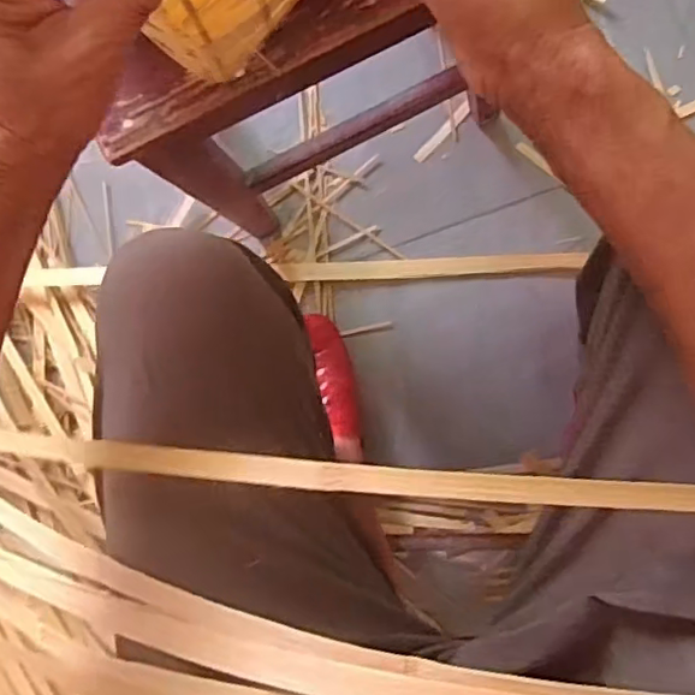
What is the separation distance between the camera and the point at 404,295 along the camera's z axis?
786 millimetres

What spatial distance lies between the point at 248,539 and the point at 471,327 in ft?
1.49

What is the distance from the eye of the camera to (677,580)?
32.1 centimetres

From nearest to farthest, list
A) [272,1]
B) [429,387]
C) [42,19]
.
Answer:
[42,19] < [272,1] < [429,387]

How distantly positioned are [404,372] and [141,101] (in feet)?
1.48

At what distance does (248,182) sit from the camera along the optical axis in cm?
62.8

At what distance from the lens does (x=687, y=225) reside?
23.6cm

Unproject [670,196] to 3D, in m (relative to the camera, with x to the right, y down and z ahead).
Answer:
(0.117, -0.055, 0.235)

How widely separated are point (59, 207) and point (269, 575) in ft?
2.04

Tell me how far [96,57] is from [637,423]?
0.28m

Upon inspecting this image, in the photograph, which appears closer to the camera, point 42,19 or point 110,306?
point 42,19

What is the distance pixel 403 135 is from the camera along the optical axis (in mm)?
772

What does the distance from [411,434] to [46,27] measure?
605 mm

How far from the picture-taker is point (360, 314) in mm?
794

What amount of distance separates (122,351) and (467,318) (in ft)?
1.54

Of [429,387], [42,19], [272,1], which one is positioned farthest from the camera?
[429,387]

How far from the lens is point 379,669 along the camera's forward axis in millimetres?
326

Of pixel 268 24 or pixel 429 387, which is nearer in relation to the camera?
pixel 268 24

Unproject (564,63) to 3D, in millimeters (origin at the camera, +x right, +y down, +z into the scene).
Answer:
(80, -105, 232)

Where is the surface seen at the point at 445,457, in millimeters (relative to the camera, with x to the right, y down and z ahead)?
(111, 115, 778)

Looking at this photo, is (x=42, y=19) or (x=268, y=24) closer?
(x=42, y=19)

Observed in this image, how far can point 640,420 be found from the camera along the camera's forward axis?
31.5 centimetres

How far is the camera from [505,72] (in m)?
0.25
